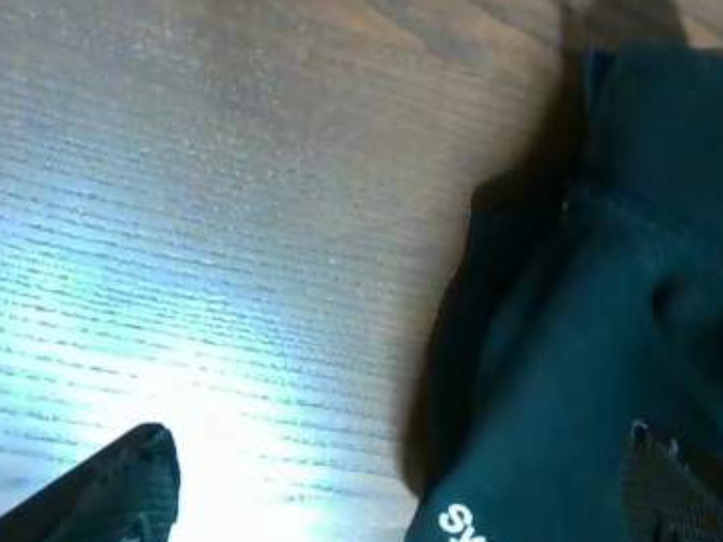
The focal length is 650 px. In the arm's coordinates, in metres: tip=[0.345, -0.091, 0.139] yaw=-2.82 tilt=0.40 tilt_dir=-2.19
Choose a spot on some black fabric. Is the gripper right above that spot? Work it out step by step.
Black fabric: pixel (701, 219)
Where the gripper would land: (263, 231)
Offset right in the picture ≈ 0.149 m
Offset up in the picture ≈ 0.006 m
Picture right, in the arm's axes = (cos(yaw), sin(yaw)) = (cos(-2.82), sin(-2.82)) = (-0.949, -0.316)
Picture up, in the arm's axes = (-sin(yaw), cos(yaw)) = (0.316, -0.949)
Move = offset right * picture right + offset up * picture up = 0.149 * (-0.949, -0.316) + 0.006 * (0.316, -0.949) = (-0.140, -0.053) m
New position = tip + move = (0.345, -0.091) + (-0.140, -0.053) = (0.205, -0.144) m
Length of the move = sqrt((-0.140)^2 + (-0.053)^2) = 0.150 m
Lined up (within 0.02 m)? 0.150 >= 0.02, so no
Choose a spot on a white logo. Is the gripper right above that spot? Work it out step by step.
White logo: pixel (473, 537)
Where the gripper would land: (263, 231)
Offset right in the picture ≈ 0.065 m
Offset up in the picture ≈ -0.107 m
Picture right, in the arm's axes = (cos(yaw), sin(yaw)) = (cos(-2.82), sin(-2.82)) = (-0.949, -0.316)
Picture up, in the arm's axes = (-sin(yaw), cos(yaw)) = (0.316, -0.949)
Move = offset right * picture right + offset up * picture up = 0.065 * (-0.949, -0.316) + (-0.107) * (0.316, -0.949) = (-0.095, 0.081) m
New position = tip + move = (0.345, -0.091) + (-0.095, 0.081) = (0.250, -0.010) m
Length of the move = sqrt((-0.095)^2 + 0.081^2) = 0.125 m
Lined up (within 0.02 m)? 0.125 >= 0.02, so no
